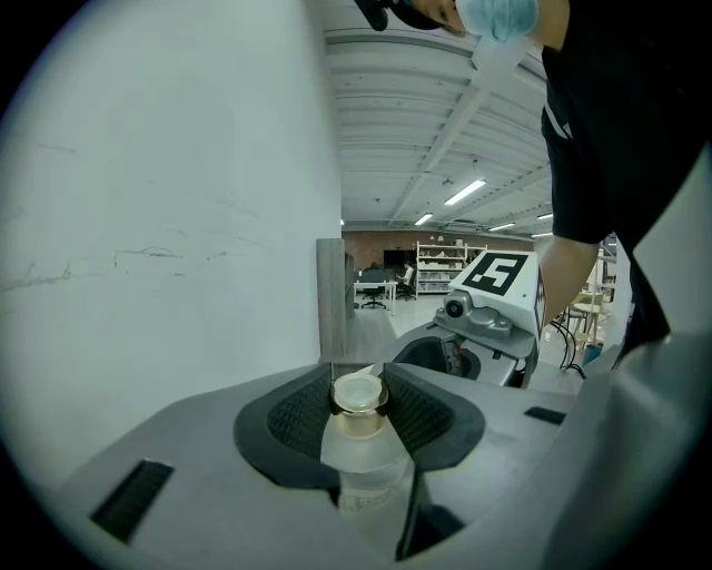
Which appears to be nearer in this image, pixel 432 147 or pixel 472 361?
pixel 472 361

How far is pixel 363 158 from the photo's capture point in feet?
8.177

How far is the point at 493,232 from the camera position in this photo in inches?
177.36

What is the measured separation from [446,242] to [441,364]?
18.075ft

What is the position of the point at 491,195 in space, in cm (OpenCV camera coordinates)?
(339.1, -222.0, 328.0)

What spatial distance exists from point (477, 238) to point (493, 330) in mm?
6140

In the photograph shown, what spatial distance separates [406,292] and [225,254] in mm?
5316

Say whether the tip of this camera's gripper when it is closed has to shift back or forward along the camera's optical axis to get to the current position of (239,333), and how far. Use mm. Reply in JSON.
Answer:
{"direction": "forward", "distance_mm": 165}

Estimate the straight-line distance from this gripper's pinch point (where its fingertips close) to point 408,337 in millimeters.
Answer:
89

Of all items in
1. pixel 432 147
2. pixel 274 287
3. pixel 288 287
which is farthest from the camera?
pixel 432 147

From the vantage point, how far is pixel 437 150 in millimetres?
1938

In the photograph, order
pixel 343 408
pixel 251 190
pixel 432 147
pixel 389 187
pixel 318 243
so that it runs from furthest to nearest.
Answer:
pixel 389 187
pixel 432 147
pixel 318 243
pixel 251 190
pixel 343 408

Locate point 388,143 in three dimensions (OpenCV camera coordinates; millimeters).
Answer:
(481, -2097, 2058)

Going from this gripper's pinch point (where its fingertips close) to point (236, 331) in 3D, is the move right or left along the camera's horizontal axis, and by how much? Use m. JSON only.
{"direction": "left", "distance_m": 0.231}

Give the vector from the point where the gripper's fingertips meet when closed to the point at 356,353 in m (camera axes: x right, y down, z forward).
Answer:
(-0.008, 0.374, 0.867)

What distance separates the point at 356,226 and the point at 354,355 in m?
4.477

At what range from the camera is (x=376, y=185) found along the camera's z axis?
3.458m

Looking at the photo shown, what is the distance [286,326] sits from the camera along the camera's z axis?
483 mm

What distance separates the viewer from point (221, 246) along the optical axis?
23.6 cm

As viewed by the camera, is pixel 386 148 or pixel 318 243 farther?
pixel 386 148

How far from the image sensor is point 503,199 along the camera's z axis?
3192 millimetres

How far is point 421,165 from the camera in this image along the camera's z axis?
2.557 m

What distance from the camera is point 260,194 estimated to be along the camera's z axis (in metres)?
0.338

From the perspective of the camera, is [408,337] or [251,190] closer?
[408,337]

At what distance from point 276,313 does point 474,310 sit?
0.440m

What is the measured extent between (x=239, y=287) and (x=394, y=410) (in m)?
0.325

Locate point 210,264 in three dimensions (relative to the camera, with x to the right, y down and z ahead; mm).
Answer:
(-227, -30, 213)
